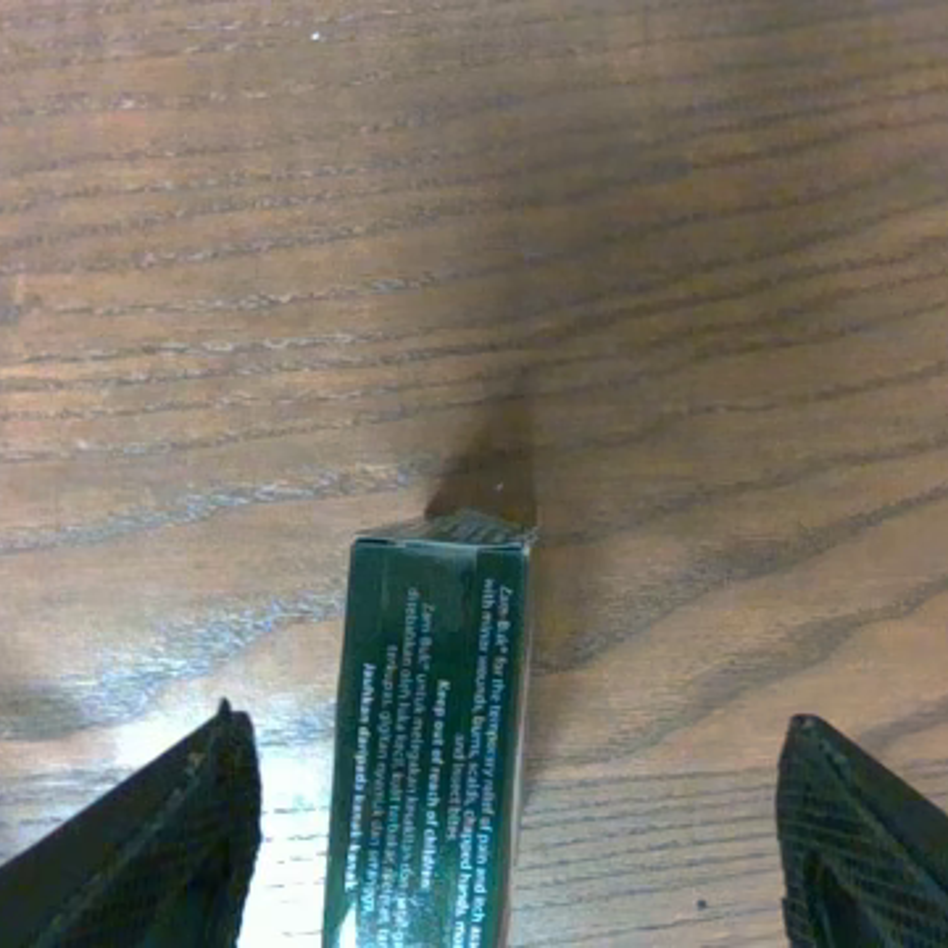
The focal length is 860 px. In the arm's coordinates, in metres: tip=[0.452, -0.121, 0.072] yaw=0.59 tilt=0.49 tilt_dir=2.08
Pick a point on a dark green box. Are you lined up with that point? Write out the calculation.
Dark green box: at (433, 680)
Where the gripper would land: (510, 746)
Gap right in the image: about -0.010 m
Gap up in the image: about 0.009 m
Image right, in the arm's axes = (cos(yaw), sin(yaw)) = (cos(0.59), sin(0.59)) = (0.831, 0.556)
Image up, in the arm's axes = (-sin(yaw), cos(yaw)) = (-0.556, 0.831)
Move = gap right * image right + gap up * image up = -0.010 * (0.831, 0.556) + 0.009 * (-0.556, 0.831) = (-0.013, 0.002) m
New position = tip + move = (0.452, -0.121) + (-0.013, 0.002) = (0.439, -0.119) m
Distance to move = sqrt((-0.013)^2 + 0.002^2) = 0.013 m
Lined up (within 0.02 m)? 0.013 < 0.02, so yes
